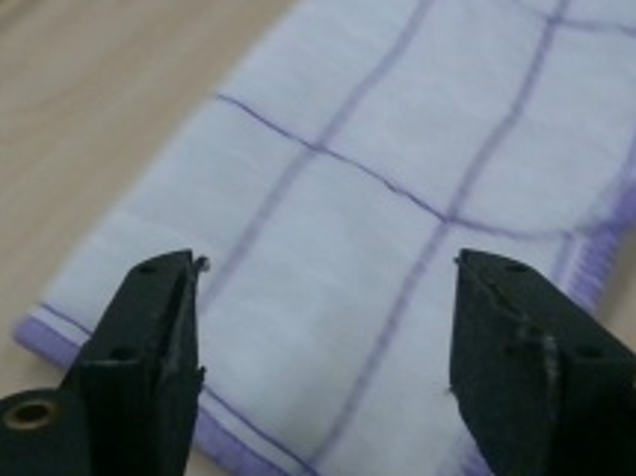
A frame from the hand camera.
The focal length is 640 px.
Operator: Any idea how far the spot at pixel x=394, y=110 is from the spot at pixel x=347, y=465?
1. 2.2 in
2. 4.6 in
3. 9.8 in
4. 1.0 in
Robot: 2. 4.6 in
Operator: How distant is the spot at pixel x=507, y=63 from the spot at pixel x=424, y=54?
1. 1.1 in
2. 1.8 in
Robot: 1. 1.1 in
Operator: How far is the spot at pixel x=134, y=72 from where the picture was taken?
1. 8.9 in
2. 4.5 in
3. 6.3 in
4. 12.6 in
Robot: 1. 8.9 in
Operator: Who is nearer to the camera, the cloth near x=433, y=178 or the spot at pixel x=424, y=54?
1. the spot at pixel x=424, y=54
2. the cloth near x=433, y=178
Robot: 2. the cloth near x=433, y=178
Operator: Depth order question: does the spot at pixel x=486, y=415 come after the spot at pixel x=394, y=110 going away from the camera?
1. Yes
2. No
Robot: 2. No
